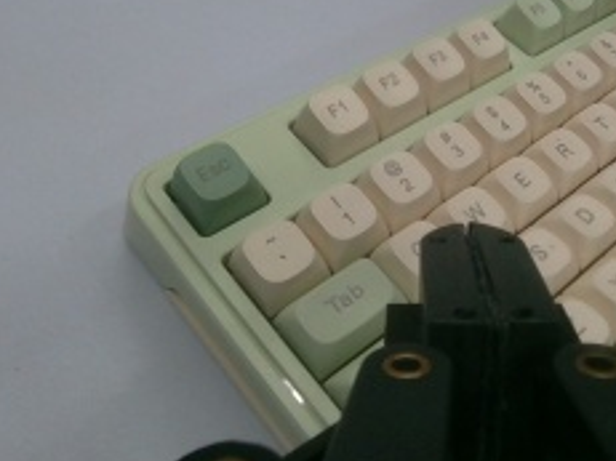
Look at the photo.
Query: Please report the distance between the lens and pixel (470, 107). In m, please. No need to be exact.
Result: Approximately 0.17 m.
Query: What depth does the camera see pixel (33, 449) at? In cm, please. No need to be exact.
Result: Maybe 15 cm.
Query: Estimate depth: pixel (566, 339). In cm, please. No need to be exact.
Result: Around 7 cm.
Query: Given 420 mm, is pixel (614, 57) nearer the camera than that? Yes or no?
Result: yes
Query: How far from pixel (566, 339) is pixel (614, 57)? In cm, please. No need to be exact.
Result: About 15 cm apart.
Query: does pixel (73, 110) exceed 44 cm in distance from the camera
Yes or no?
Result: no
